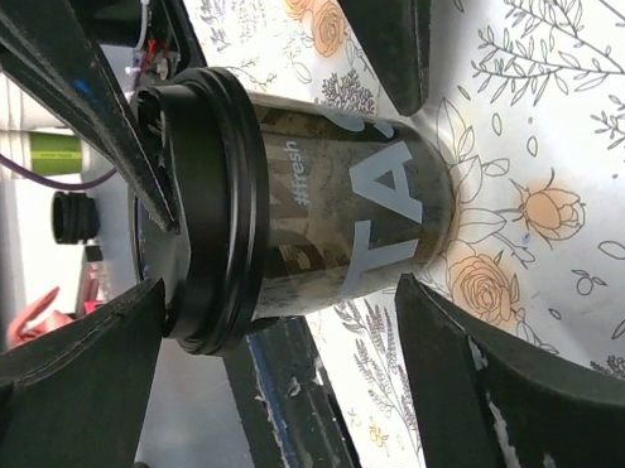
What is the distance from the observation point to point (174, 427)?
52.2 cm

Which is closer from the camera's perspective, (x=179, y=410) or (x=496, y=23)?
(x=496, y=23)

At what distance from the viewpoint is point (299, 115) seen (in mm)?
149

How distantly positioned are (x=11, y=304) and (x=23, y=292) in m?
0.070

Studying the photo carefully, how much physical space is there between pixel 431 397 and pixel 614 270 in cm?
6.9

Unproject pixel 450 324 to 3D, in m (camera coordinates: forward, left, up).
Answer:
(0.106, -0.029, -0.019)

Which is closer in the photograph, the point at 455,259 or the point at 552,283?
the point at 552,283

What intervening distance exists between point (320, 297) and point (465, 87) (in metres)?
0.093

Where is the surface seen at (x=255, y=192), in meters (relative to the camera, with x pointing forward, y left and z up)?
(0.123, 0.014, 0.010)

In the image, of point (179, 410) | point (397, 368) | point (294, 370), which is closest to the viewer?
point (397, 368)

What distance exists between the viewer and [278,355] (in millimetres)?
317

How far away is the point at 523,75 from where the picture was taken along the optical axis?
0.161m

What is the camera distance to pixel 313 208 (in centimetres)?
13.8

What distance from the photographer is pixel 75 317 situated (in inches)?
37.51

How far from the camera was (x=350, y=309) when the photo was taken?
9.73 inches

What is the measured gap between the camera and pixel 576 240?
15.2cm

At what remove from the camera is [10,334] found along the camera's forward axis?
97.8 cm

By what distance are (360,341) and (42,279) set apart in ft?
7.619

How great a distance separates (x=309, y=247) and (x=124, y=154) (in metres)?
0.056

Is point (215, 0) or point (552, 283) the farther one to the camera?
point (215, 0)

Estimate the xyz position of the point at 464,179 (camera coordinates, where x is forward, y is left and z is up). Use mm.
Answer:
(184, -55, 20)

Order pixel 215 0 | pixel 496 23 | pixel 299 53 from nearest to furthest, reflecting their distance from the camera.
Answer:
pixel 496 23 < pixel 299 53 < pixel 215 0

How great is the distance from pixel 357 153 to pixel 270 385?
8.54 inches
